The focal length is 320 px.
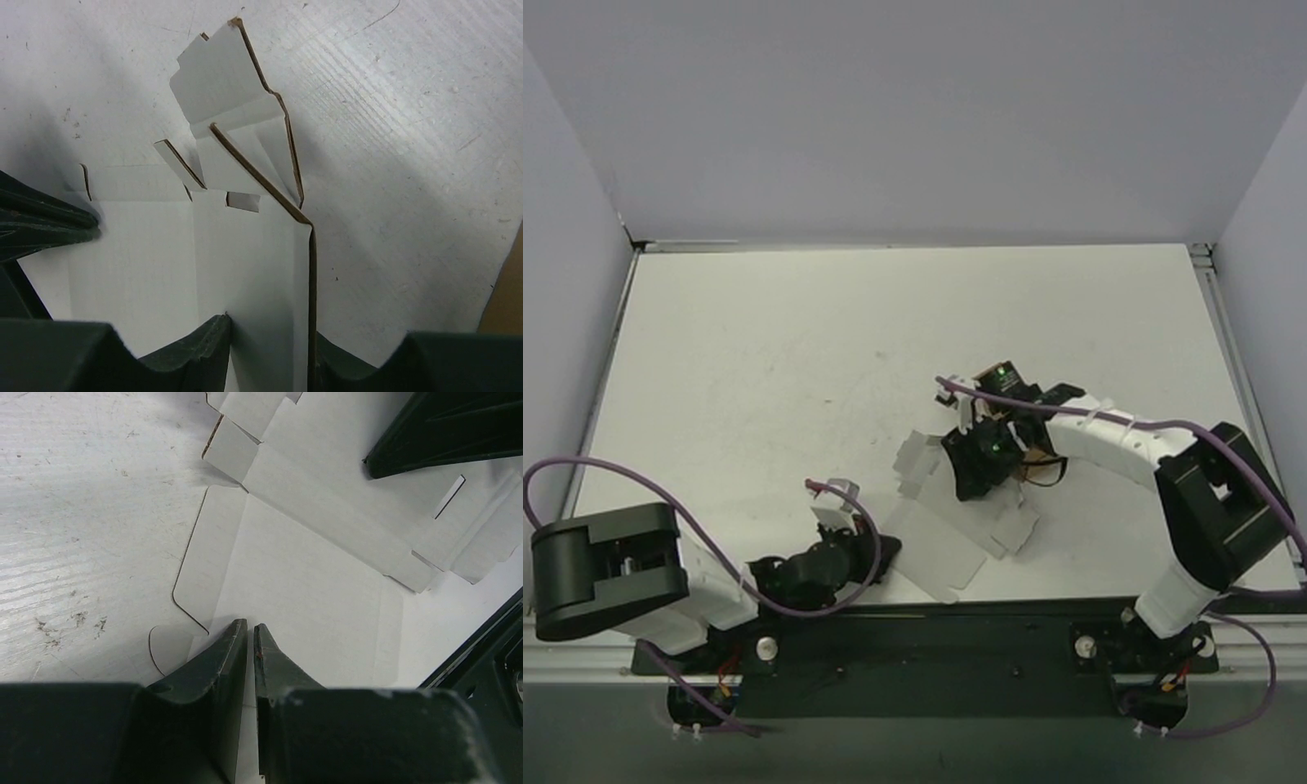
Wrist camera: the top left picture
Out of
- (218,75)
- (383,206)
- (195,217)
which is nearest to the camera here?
(218,75)

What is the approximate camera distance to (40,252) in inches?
9.15

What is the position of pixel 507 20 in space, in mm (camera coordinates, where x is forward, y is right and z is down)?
(118, 91, -64)

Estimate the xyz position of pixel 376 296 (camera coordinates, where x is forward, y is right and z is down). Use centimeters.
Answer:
(15.6, 5.7, 5.0)

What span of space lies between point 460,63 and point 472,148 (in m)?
0.034

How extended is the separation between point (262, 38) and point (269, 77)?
18 mm

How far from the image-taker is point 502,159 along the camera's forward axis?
0.127m

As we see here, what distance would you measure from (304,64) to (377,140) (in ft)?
0.154

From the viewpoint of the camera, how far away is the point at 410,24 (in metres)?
0.128

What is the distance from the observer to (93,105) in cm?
18.9

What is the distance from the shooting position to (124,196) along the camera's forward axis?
7.66 inches

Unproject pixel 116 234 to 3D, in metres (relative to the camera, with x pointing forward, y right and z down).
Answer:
(0.203, -0.091, 0.025)

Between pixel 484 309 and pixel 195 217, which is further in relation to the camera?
pixel 195 217

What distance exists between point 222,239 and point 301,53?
3.66 inches

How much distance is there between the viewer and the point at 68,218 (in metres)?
0.195

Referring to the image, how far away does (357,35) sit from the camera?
5.32 inches

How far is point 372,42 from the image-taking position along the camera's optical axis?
0.134m

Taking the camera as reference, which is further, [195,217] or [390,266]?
[195,217]

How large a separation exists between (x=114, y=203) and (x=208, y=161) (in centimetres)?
8.6

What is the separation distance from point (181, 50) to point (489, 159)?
0.490ft

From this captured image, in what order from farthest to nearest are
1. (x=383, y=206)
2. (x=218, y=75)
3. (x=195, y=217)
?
(x=195, y=217) → (x=383, y=206) → (x=218, y=75)

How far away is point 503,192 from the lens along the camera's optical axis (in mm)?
129
